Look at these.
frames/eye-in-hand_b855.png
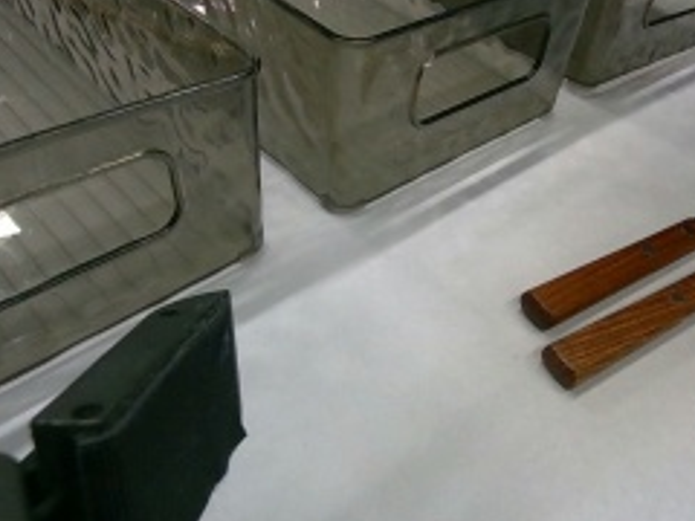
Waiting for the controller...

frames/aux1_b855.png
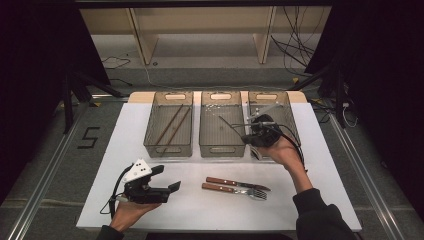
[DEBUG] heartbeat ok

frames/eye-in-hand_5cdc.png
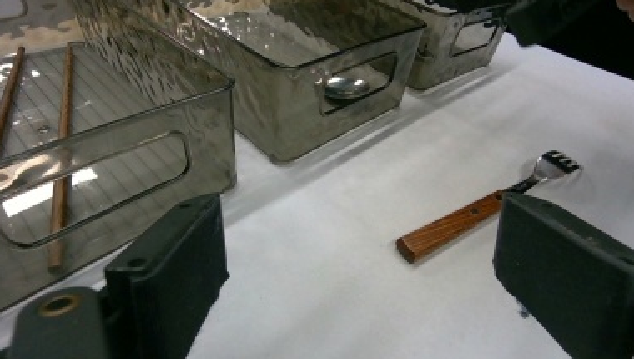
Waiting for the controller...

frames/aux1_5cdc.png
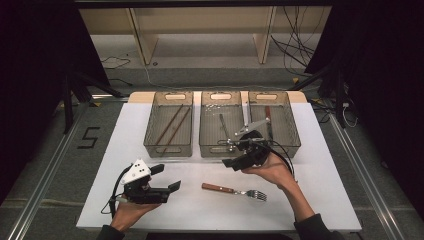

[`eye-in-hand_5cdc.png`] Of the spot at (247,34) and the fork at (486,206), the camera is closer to the fork at (486,206).
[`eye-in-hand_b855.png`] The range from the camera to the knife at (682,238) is 25.0 cm.
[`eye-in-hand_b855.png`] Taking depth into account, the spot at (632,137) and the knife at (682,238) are 8.9 cm apart.
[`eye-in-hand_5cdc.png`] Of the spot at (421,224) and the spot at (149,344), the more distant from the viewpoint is the spot at (421,224).
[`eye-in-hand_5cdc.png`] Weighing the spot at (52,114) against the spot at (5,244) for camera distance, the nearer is the spot at (5,244).
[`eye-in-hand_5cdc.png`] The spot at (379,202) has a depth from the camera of 24.8 cm.
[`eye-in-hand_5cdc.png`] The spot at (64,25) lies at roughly 35.3 cm from the camera.
